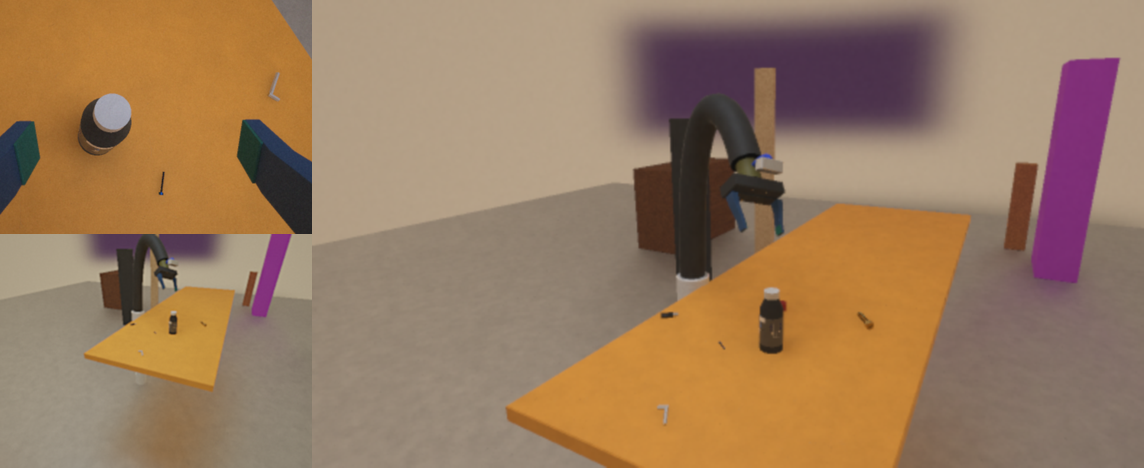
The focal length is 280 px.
- Distance, the bottle at pixel (x=107, y=125) to the hex key at pixel (x=272, y=87)? (Unit: centimetres) Digits only.
= 30.2
- Distance, the bolt at pixel (x=161, y=193) to the point at (x=229, y=2)? (Unit: centimetres) Digits only.
= 31.9
- Distance, the point at (x=51, y=19) to the point at (x=38, y=90)? (Unit: centimetres) Digits only.
= 10.1
- Distance, the point at (x=45, y=57) to the point at (x=268, y=119)? (Unit: centimetres) Digits only.
= 32.3
- Distance, the point at (x=11, y=29) to the point at (x=124, y=145)? (Unit: centimetres) Digits only.
= 20.3
- I need to know: is the hex key at pixel (x=272, y=87) over 70 centimeters from the camera?
= no
